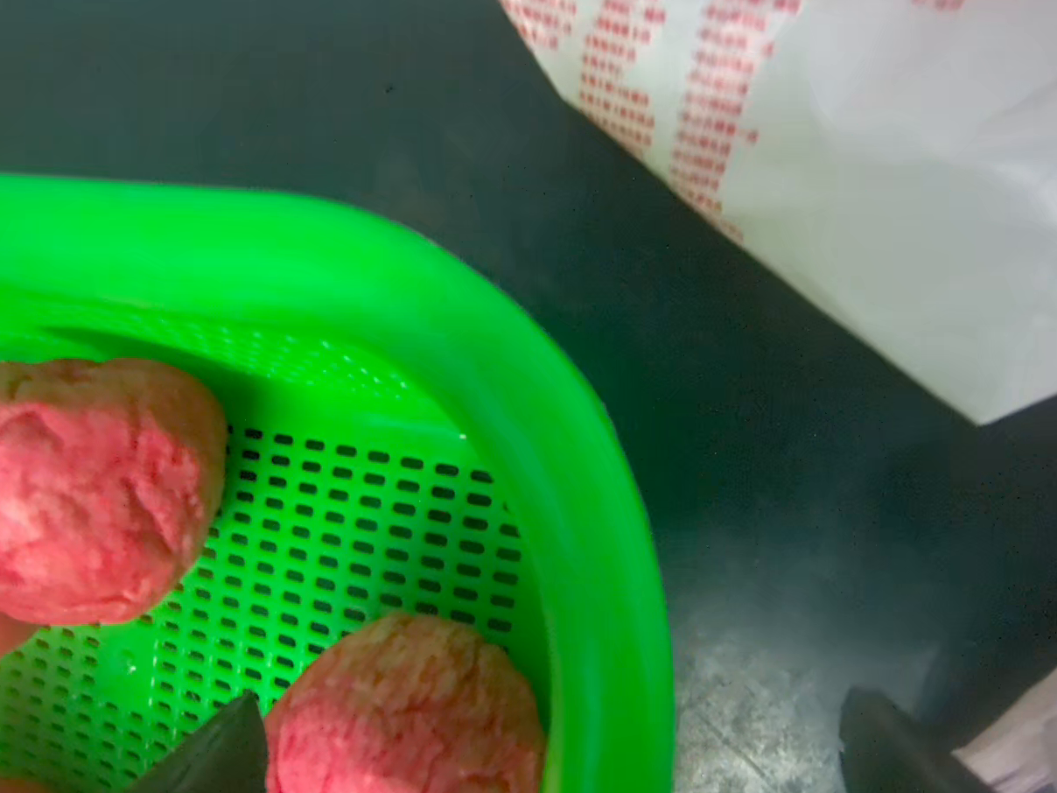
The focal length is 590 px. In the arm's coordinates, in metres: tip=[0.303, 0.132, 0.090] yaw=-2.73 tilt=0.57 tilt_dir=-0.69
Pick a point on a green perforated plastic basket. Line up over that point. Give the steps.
Green perforated plastic basket: pixel (427, 480)
Going straight down, the gripper lands at: (530, 741)
Gap right in the picture ≈ -0.053 m
Gap up in the picture ≈ 0.033 m
Picture right, in the arm's axes = (cos(yaw), sin(yaw)) = (cos(-2.73), sin(-2.73)) = (-0.916, -0.400)
Picture up, in the arm's axes = (-sin(yaw), cos(yaw)) = (0.400, -0.916)
Move = gap right × picture right + gap up × picture up = -0.053 × (-0.916, -0.400) + 0.033 × (0.400, -0.916) = (0.062, -0.009) m
New position = tip + move = (0.303, 0.132) + (0.062, -0.009) = (0.365, 0.123) m
Distance to move = √(0.062² + (-0.009)²) = 0.063 m
Lined up to begin with (within 0.02 m)? 0.063 ≥ 0.02, so no
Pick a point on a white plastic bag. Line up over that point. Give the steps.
White plastic bag: pixel (1011, 108)
Going straight down, the gripper lands at: (530, 741)
Gap right in the picture ≈ 0.076 m
Gap up in the picture ≈ 0.098 m
Picture right, in the arm's axes = (cos(yaw), sin(yaw)) = (cos(-2.73), sin(-2.73)) = (-0.916, -0.400)
Picture up, in the arm's axes = (-sin(yaw), cos(yaw)) = (0.400, -0.916)
Move = gap right × picture right + gap up × picture up = 0.076 × (-0.916, -0.400) + 0.098 × (0.400, -0.916) = (-0.030, -0.120) m
New position = tip + move = (0.303, 0.132) + (-0.030, -0.120) = (0.273, 0.012) m
Distance to move = √((-0.030)² + (-0.120)²) = 0.124 m
Lined up to begin with (within 0.02 m)? 0.124 ≥ 0.02, so no
